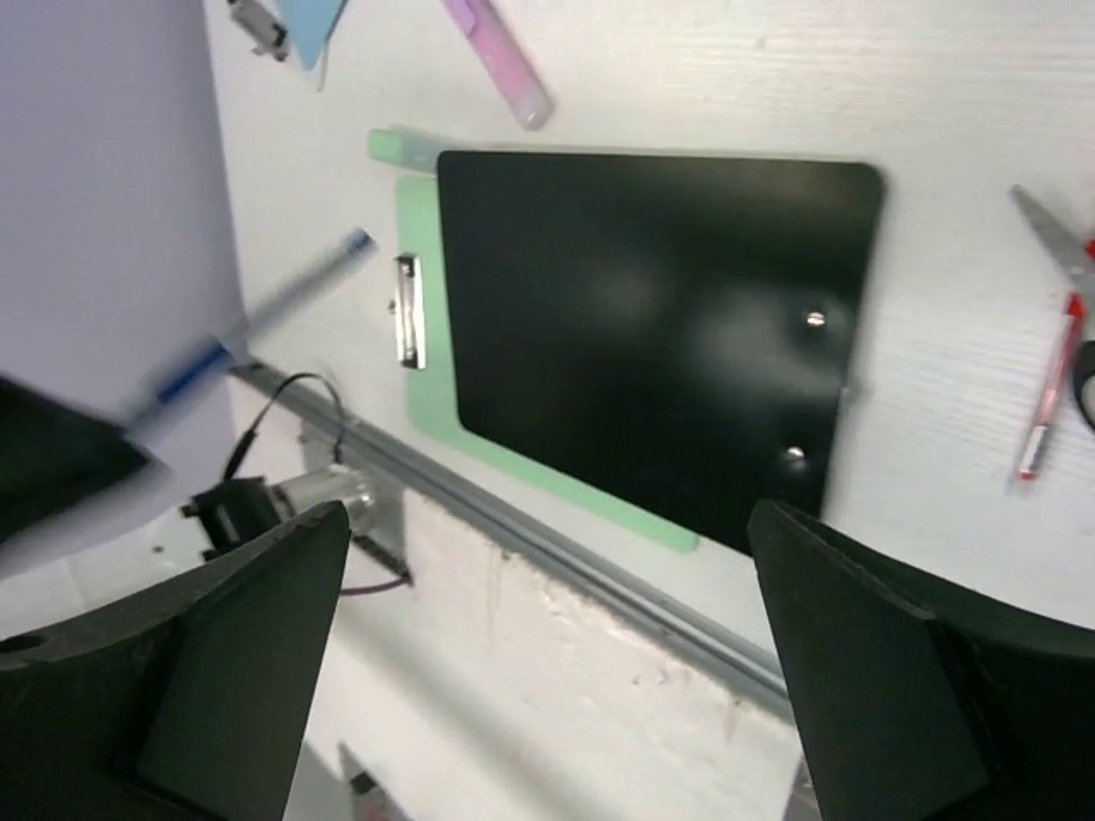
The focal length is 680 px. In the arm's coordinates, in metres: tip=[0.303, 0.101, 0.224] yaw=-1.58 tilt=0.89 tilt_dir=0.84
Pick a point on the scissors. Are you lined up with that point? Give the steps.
Scissors: at (1066, 248)
Spot straight below the gripper: (891, 352)
Error right in the picture ≈ 0.061 m
Error up in the picture ≈ 0.051 m
Picture right, in the arm's axes = (cos(yaw), sin(yaw)) = (cos(-1.58), sin(-1.58)) = (-0.009, -1.000)
Picture up, in the arm's axes = (-sin(yaw), cos(yaw)) = (1.000, -0.009)
Move = error right × picture right + error up × picture up = 0.061 × (-0.009, -1.000) + 0.051 × (1.000, -0.009) = (0.050, -0.061) m
Target = tip + move = (0.303, 0.101) + (0.050, -0.061) = (0.353, 0.040) m
Distance to move = √(0.050² + (-0.061)²) = 0.079 m
Lined up (within 0.02 m)? 0.079 ≥ 0.02, so no
